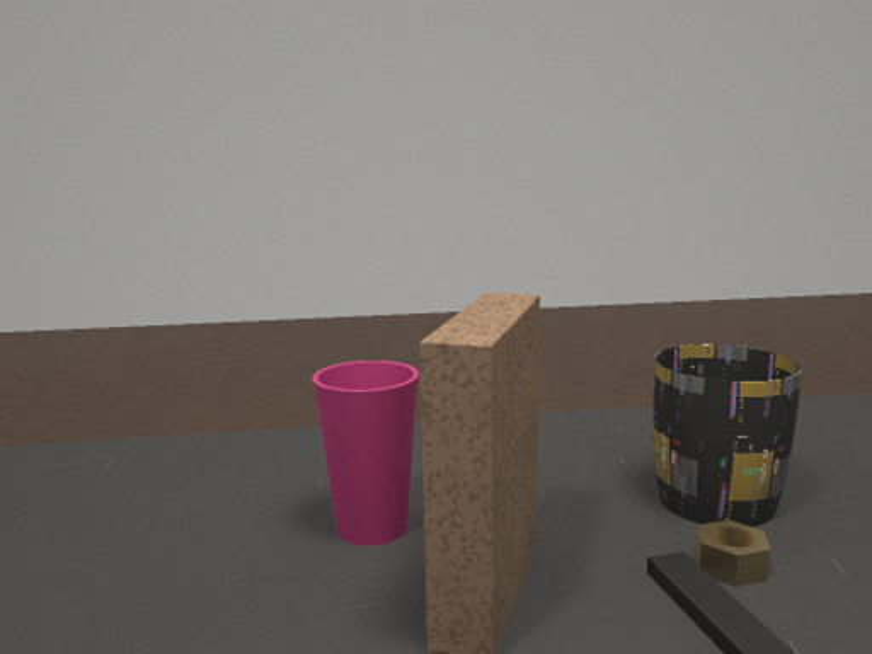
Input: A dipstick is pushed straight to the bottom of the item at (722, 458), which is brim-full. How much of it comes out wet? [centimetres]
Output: 10.0 cm
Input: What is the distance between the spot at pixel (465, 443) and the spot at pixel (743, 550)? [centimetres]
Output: 20.0 cm
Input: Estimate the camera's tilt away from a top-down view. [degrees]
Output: 77 deg
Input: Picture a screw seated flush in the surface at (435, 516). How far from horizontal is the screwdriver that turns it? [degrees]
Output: 0 deg
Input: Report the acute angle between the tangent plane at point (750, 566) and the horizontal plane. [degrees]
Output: 90 deg
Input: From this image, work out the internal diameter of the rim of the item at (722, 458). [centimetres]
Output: 9.3 cm
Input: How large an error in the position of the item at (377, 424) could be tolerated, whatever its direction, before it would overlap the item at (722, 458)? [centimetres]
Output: 16.6 cm
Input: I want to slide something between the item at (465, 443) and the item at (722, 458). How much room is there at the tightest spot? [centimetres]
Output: 9.9 cm
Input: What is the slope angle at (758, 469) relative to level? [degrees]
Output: 85 deg
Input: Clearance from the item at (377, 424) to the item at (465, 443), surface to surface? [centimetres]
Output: 4.3 cm
